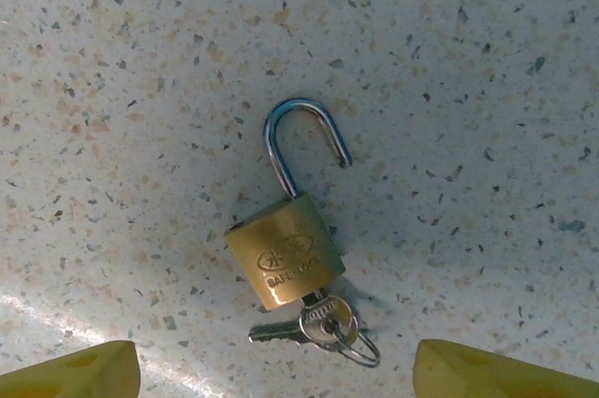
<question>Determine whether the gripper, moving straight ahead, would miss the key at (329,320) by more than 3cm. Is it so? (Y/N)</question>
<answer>N</answer>
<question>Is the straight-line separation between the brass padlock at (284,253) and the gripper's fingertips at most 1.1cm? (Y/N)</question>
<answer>N</answer>
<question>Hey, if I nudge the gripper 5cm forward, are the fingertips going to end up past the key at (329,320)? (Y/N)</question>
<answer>Y</answer>
